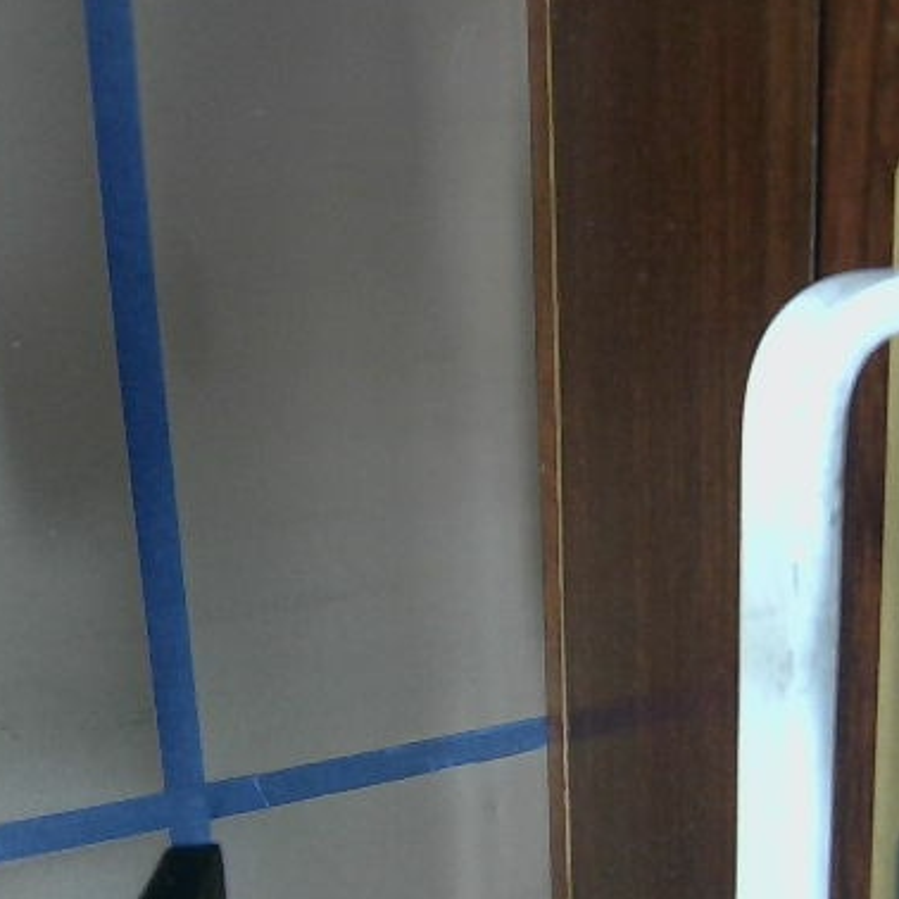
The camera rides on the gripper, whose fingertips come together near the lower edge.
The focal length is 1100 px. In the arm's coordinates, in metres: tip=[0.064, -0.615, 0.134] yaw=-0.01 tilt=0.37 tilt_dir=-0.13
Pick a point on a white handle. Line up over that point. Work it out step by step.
White handle: at (824, 334)
Going straight down, the gripper lands at: (330, 618)
Error right in the picture ≈ 0.028 m
Error up in the picture ≈ 0.075 m
Picture right, in the arm's axes = (cos(yaw), sin(yaw)) = (cos(-0.01), sin(-0.01)) = (1.000, -0.010)
Picture up, in the arm's axes = (-sin(yaw), cos(yaw)) = (0.010, 1.000)
Move = error right * picture right + error up * picture up = 0.028 * (1.000, -0.010) + 0.075 * (0.010, 1.000) = (0.029, 0.075) m
Goal = tip + move = (0.064, -0.615) + (0.029, 0.075) = (0.093, -0.540) m
Length of the move = sqrt(0.029^2 + 0.075^2) = 0.080 m
Lined up before the move (within 0.02 m)? 0.080 >= 0.02, so no
